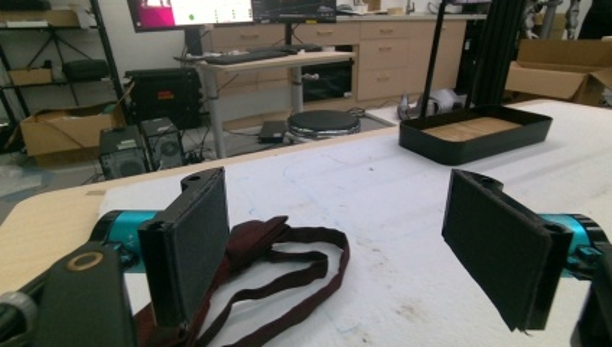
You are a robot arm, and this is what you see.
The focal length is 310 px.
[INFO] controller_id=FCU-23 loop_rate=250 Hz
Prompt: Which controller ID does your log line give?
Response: FCU-23

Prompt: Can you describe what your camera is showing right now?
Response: My two black gripper jaws are over a white tabletop with a dark red strapped item and a black tray on it, and behind the table is a cluttered workspace with a desk, monitors, drawers and cardboard boxes.

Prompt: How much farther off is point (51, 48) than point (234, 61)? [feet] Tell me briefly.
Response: Just about 3.3 ft.

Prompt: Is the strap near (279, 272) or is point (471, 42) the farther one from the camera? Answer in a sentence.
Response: Point (471, 42) is further.

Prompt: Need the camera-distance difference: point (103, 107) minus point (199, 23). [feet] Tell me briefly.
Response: Something like 2.3 ft.

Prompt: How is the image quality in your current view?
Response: Evenly lit but a little soft

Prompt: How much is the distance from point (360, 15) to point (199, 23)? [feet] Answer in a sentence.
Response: I get 5.5 ft.

